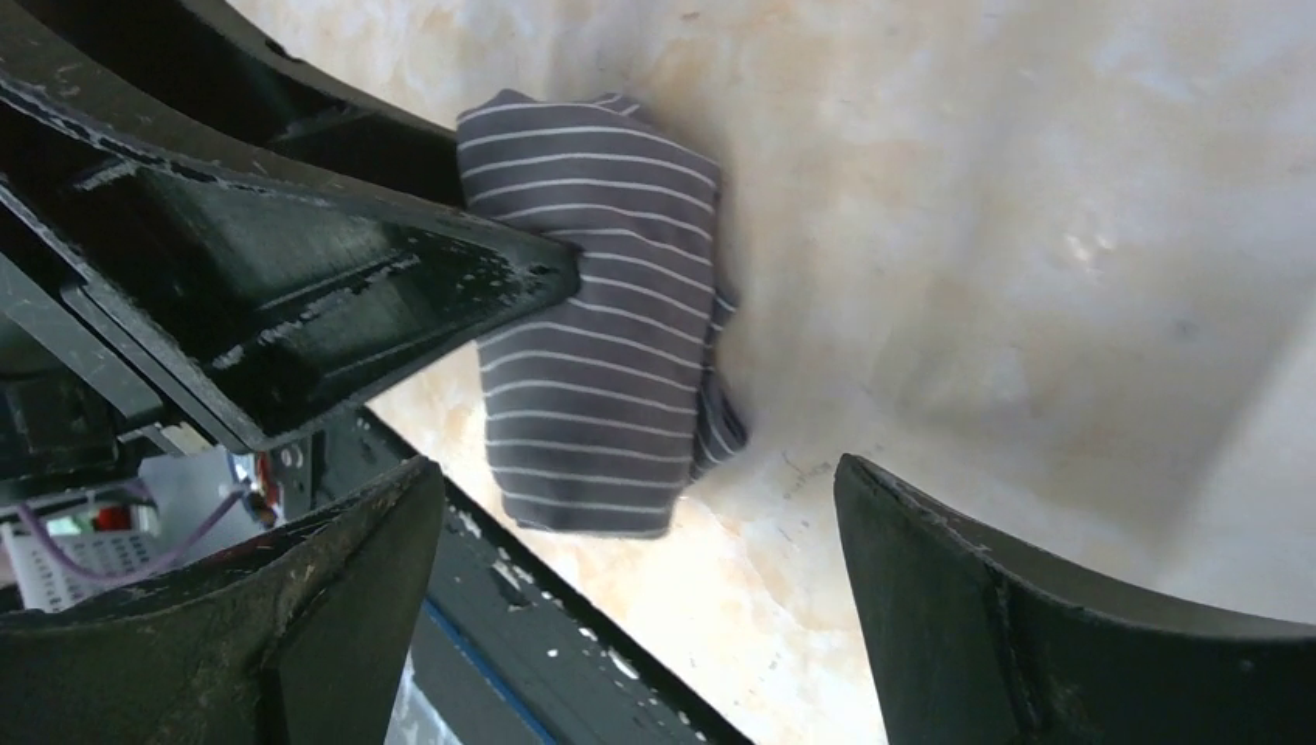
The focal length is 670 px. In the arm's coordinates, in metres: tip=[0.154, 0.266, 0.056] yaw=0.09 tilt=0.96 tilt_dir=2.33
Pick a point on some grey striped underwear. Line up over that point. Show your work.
Grey striped underwear: at (615, 426)
Where the gripper would land: (750, 432)
Error right in the picture ≈ -0.010 m
Error up in the picture ≈ 0.008 m
Picture right, in the arm's axes = (cos(yaw), sin(yaw)) = (cos(0.09), sin(0.09)) = (0.996, 0.090)
Picture up, in the arm's axes = (-sin(yaw), cos(yaw)) = (-0.090, 0.996)
Move = error right * picture right + error up * picture up = -0.010 * (0.996, 0.090) + 0.008 * (-0.090, 0.996) = (-0.011, 0.007) m
Target = tip + move = (0.154, 0.266) + (-0.011, 0.007) = (0.143, 0.273) m
Length of the move = sqrt((-0.011)^2 + 0.007^2) = 0.013 m
Lined up already (within 0.02 m)? 0.013 < 0.02, so yes
